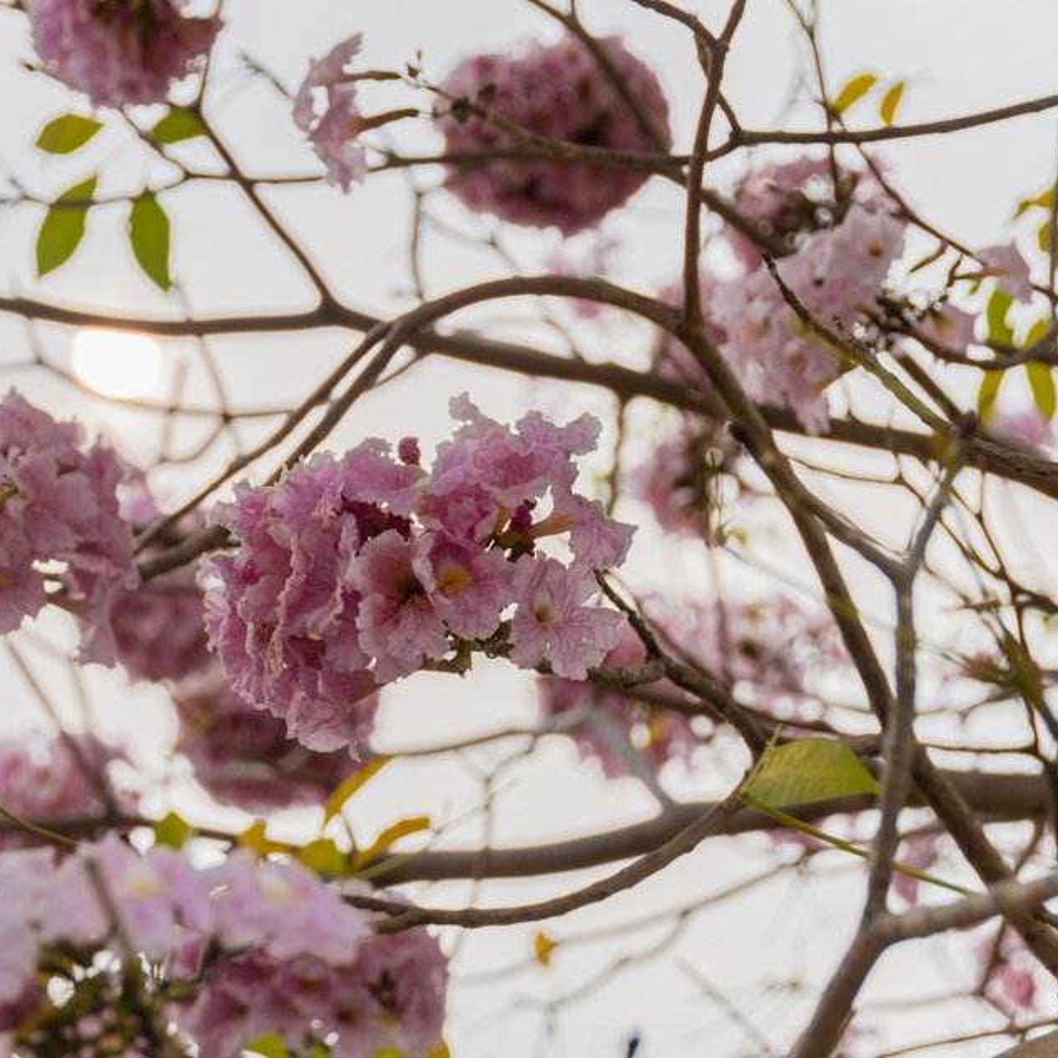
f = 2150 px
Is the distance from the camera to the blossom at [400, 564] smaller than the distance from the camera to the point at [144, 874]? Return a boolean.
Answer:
false
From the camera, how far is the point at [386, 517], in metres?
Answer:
0.875 metres
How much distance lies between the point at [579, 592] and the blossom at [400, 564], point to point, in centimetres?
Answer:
7.6 centimetres
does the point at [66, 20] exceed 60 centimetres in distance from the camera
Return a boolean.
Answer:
true
